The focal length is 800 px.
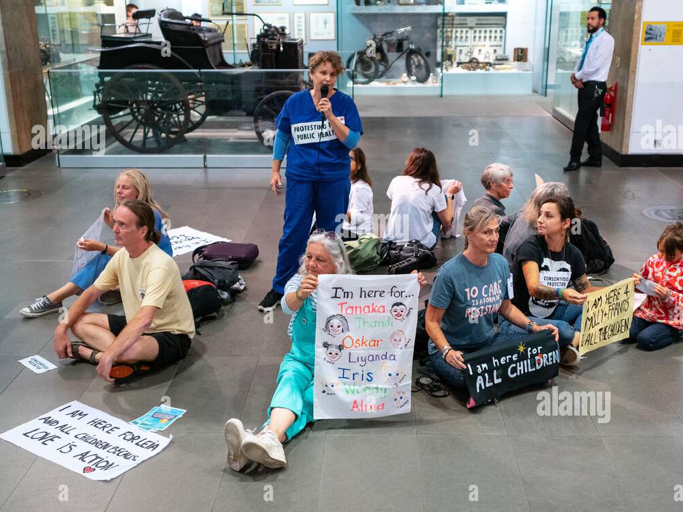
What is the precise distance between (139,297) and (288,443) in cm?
142

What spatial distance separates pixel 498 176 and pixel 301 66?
7079 mm

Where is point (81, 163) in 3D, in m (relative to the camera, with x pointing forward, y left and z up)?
(11.08, 3.56, 1.28)

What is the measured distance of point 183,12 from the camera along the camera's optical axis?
57.0 feet

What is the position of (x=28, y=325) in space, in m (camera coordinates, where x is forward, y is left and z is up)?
(6.02, 2.33, -0.52)

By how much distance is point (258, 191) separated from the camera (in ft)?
32.2

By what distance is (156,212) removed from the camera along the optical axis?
5613 mm

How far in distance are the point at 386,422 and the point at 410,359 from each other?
0.39m

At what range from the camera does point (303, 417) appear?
449cm

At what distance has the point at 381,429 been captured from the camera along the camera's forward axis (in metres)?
4.53

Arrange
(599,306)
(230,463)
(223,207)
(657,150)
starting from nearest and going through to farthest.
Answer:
(230,463) < (599,306) < (223,207) < (657,150)

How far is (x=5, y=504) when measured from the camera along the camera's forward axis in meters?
3.94

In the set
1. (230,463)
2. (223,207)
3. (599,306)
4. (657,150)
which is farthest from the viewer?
(657,150)

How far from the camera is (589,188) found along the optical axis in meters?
9.77

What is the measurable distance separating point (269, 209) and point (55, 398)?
4424 mm

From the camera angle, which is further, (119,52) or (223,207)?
(119,52)

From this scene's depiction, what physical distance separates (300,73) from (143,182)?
5.40 m

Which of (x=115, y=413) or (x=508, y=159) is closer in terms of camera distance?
(x=115, y=413)

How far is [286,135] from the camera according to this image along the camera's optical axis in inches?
246

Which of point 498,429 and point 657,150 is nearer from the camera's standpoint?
point 498,429

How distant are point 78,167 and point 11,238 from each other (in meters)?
3.22

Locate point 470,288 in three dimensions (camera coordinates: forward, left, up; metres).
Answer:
(4.69, -0.76, -0.19)

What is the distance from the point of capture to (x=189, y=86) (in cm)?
1074
